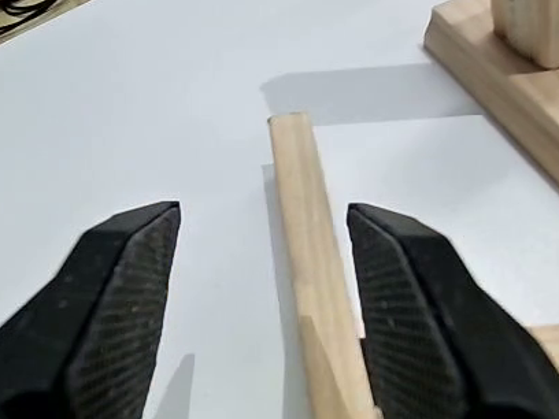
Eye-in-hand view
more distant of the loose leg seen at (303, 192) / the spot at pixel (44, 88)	spot at pixel (44, 88)
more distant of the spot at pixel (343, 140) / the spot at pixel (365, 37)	spot at pixel (365, 37)
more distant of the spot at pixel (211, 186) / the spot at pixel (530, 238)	spot at pixel (211, 186)
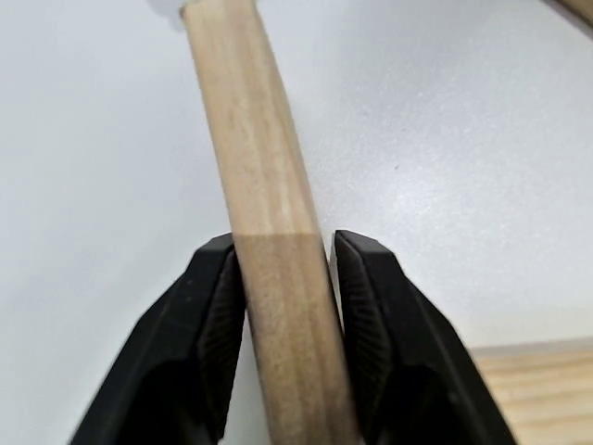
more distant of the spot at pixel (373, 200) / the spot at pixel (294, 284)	spot at pixel (373, 200)
